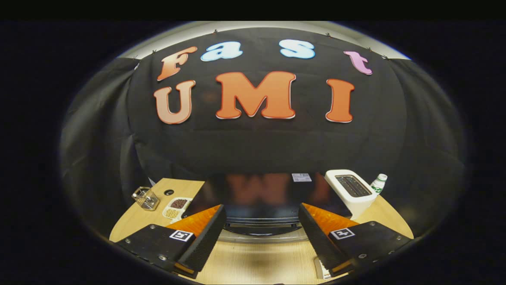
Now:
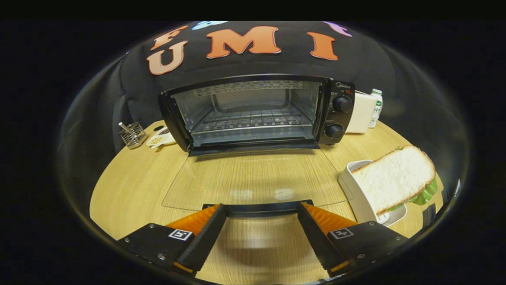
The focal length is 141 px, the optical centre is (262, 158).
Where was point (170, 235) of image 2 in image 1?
on the gripper
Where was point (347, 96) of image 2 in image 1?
moved
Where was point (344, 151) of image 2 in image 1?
hidden
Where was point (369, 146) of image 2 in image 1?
hidden
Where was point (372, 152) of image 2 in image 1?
hidden
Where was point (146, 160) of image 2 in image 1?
hidden
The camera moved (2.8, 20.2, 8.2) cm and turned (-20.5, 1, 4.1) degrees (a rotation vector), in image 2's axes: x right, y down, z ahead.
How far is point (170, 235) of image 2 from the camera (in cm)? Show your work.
In image 1: it moves with the camera, so can't triangulate
Estimated depth ≈ 6.6 cm
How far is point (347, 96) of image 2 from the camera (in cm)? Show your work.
In image 1: it moved, so can't triangulate
Estimated depth ≈ 20.6 cm
